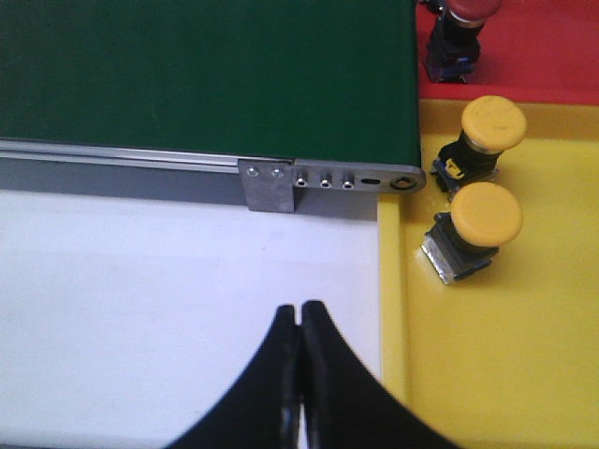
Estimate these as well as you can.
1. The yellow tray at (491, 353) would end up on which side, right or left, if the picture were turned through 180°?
left
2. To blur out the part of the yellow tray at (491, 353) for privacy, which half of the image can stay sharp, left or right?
left
